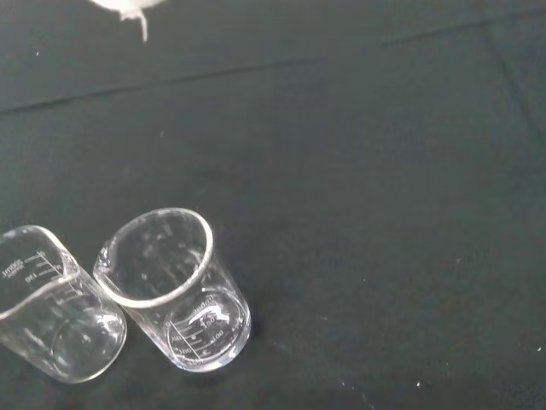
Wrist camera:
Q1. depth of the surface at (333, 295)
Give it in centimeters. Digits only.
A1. 36

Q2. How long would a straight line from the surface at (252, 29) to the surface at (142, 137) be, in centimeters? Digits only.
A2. 19

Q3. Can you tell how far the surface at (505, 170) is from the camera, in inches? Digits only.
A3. 16

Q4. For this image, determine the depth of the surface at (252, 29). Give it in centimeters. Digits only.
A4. 60

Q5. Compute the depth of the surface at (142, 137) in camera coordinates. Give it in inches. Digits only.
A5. 20

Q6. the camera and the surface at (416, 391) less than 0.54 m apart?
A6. Yes.

